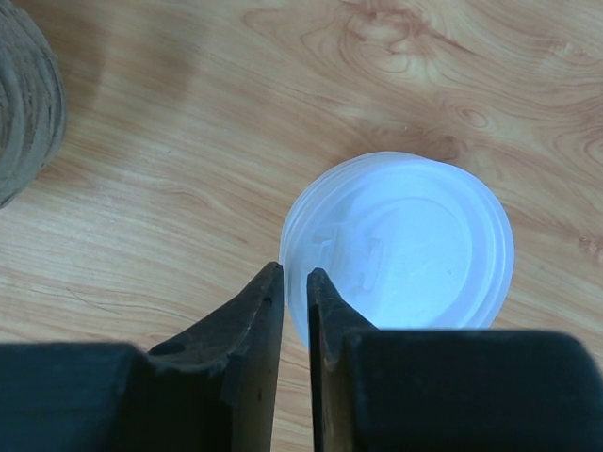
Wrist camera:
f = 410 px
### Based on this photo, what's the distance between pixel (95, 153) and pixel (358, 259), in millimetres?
122

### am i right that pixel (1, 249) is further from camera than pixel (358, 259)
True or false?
true

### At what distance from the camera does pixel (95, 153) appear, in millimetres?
177

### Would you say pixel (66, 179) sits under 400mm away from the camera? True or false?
true

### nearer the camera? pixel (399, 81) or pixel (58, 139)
pixel (58, 139)

